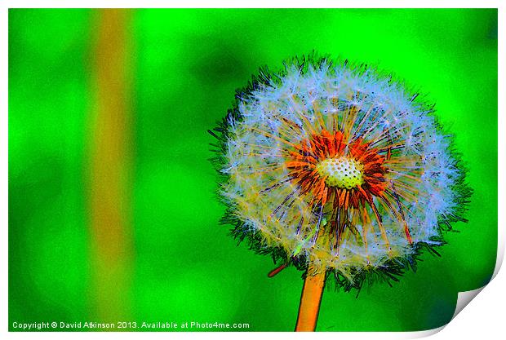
the dandelion stem seen at <310, 300> est. width - 0.4 centimeters
range to the dandelion stem seen at <310, 300> - 11.4 centimeters
